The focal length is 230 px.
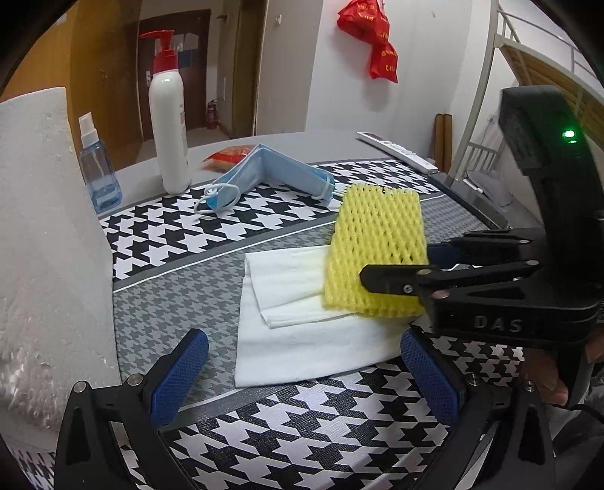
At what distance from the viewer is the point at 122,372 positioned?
10.1 cm

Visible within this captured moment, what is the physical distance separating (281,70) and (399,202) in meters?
1.592

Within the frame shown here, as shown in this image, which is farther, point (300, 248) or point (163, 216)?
point (163, 216)

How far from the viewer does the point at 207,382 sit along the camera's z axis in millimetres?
112

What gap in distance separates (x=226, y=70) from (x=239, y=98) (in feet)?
1.979

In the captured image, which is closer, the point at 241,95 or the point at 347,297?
the point at 347,297

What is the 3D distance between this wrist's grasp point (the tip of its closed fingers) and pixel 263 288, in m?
0.040

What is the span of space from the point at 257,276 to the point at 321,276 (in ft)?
0.146

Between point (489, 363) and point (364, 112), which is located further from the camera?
point (364, 112)

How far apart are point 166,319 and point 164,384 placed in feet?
0.266

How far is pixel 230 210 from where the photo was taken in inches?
8.79

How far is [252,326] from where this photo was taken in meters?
0.137

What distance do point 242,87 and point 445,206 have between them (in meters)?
2.639

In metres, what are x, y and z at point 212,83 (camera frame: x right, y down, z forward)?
(-1.356, -2.668, 2.493)

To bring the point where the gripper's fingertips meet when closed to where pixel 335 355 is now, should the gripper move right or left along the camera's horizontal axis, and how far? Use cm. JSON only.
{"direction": "right", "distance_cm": 1.9}

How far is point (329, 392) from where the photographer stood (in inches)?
4.62

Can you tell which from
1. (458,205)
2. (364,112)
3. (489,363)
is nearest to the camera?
(489,363)

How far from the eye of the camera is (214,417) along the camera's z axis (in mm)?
99

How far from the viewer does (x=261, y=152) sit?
0.762 feet

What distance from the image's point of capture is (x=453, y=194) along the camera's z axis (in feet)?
1.025

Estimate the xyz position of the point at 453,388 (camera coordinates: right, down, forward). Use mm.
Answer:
(53, 45, 61)

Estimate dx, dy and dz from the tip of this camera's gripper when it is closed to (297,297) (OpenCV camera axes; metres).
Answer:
(-0.004, -0.012, 0.021)

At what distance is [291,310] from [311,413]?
0.213ft

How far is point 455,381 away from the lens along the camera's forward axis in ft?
0.208

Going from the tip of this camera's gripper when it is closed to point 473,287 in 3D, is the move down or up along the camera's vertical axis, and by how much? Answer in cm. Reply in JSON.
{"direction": "up", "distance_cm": 2.4}

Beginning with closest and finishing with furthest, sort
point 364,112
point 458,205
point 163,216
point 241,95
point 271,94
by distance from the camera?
point 163,216, point 458,205, point 364,112, point 271,94, point 241,95

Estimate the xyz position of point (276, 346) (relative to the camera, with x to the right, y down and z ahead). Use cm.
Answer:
(-1.6, 5.0, 13.0)
